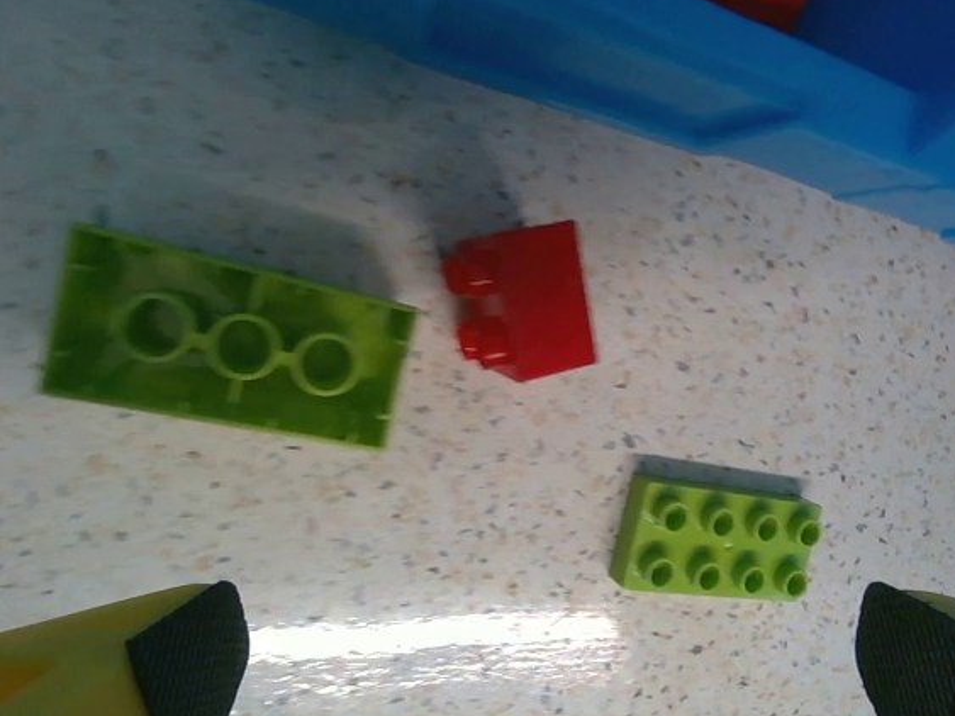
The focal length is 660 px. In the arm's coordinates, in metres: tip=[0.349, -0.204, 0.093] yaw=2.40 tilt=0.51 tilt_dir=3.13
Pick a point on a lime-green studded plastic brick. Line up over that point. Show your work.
Lime-green studded plastic brick: at (167, 330)
Spot straight below the gripper: (429, 473)
Gap right in the image ≈ -0.054 m
Gap up in the image ≈ 0.038 m
Image right, in the arm's axes = (cos(yaw), sin(yaw)) = (cos(2.40), sin(2.40)) = (-0.737, 0.675)
Image up, in the arm's axes = (-sin(yaw), cos(yaw)) = (-0.675, -0.737)
Move = gap right * image right + gap up * image up = -0.054 * (-0.737, 0.675) + 0.038 * (-0.675, -0.737) = (0.014, -0.064) m
Goal = tip + move = (0.349, -0.204) + (0.014, -0.064) = (0.363, -0.268) m
Distance to move = sqrt(0.014^2 + (-0.064)^2) = 0.066 m
Lined up before the move (within 0.02 m)? 0.066 >= 0.02, so no
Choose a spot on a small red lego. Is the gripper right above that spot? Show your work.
Small red lego: at (518, 279)
Spot straight below the gripper: (429, 473)
Gap right in the image ≈ 0.013 m
Gap up in the image ≈ 0.048 m
Image right, in the arm's axes = (cos(yaw), sin(yaw)) = (cos(2.40), sin(2.40)) = (-0.737, 0.675)
Image up, in the arm's axes = (-sin(yaw), cos(yaw)) = (-0.675, -0.737)
Move = gap right * image right + gap up * image up = 0.013 * (-0.737, 0.675) + 0.048 * (-0.675, -0.737) = (-0.042, -0.027) m
Goal = tip + move = (0.349, -0.204) + (-0.042, -0.027) = (0.307, -0.231) m
Distance to move = sqrt((-0.042)^2 + (-0.027)^2) = 0.050 m
Lined up (within 0.02 m)? 0.050 >= 0.02, so no
